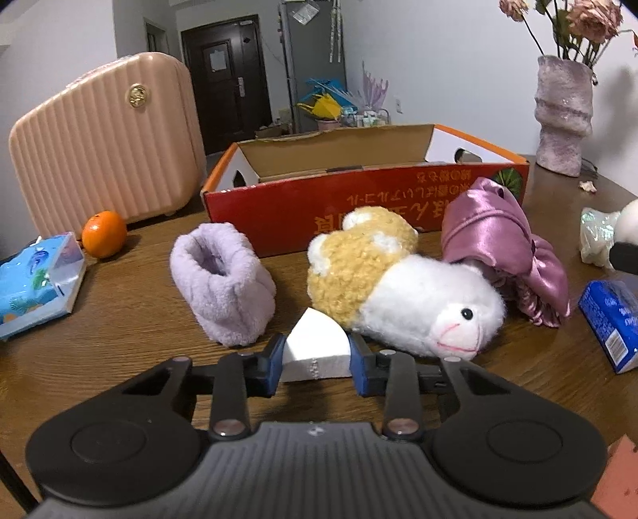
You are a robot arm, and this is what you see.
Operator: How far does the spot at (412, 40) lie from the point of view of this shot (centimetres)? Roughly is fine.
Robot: 120 centimetres
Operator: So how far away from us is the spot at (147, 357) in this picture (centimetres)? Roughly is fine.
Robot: 18 centimetres
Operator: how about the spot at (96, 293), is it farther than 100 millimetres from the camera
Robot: yes
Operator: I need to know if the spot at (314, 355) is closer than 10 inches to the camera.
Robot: yes
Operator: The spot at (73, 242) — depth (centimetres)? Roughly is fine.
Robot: 27 centimetres
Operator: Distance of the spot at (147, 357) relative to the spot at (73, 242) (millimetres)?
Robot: 216 millimetres
